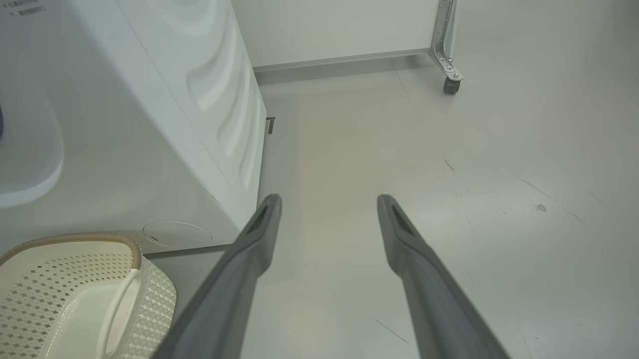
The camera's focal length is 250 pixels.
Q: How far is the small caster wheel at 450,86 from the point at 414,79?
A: 0.144 m
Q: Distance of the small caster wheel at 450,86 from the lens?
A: 0.761 m
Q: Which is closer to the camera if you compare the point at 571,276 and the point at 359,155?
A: the point at 571,276
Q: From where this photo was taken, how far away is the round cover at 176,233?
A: 0.442 m
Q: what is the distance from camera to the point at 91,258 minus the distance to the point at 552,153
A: -0.154 m
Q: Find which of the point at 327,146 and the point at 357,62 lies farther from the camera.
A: the point at 357,62
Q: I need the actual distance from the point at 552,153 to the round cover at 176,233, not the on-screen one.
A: 0.882 m
